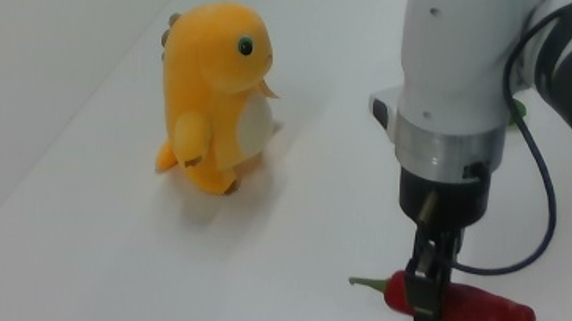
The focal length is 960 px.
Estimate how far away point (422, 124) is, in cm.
74.5
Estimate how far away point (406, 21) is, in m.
0.72
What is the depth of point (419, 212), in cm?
80.0
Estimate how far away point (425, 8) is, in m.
0.70
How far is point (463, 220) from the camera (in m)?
0.79
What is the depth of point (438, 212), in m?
0.79
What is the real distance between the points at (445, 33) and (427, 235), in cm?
19.6
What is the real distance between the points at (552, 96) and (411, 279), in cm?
19.7
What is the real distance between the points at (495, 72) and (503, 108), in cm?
4.6
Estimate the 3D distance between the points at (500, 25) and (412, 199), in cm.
17.7
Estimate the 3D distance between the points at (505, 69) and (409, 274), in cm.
19.6
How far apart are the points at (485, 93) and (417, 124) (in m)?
0.06
